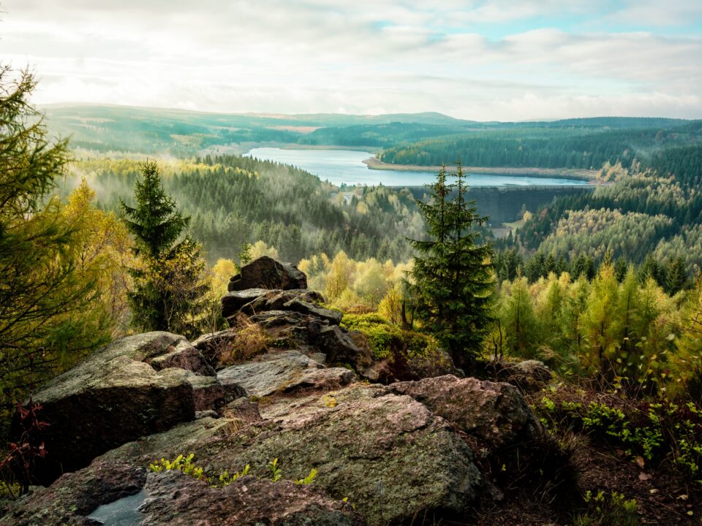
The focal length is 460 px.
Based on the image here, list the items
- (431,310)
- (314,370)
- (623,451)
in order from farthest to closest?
(431,310), (314,370), (623,451)

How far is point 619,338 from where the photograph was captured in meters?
36.3

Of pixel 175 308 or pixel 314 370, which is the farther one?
pixel 175 308

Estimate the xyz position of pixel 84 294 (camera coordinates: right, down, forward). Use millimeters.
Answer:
(-6805, 812, 11867)

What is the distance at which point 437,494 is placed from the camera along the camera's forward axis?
4.23 m

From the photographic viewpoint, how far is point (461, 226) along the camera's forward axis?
23.4 meters

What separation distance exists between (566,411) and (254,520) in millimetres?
6554

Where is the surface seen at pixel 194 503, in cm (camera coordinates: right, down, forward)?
(-127, 195, 377)

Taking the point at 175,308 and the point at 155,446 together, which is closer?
the point at 155,446

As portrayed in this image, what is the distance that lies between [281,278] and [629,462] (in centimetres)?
1781

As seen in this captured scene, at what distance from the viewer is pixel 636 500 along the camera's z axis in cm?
629

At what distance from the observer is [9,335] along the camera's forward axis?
10609 millimetres

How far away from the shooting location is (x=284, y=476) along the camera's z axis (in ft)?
15.1

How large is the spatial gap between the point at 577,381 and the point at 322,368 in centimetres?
528

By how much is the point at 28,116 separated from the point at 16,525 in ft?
33.6

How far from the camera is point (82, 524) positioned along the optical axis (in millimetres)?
3592

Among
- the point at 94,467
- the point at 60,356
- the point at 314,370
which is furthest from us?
the point at 60,356

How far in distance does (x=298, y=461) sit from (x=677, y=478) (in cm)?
569

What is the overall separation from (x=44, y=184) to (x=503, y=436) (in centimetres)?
1067

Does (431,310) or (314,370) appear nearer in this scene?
(314,370)

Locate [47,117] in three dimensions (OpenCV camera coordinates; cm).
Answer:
(-740, -354, 1135)

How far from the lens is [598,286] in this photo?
39.3 metres

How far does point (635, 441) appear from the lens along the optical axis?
7.51m
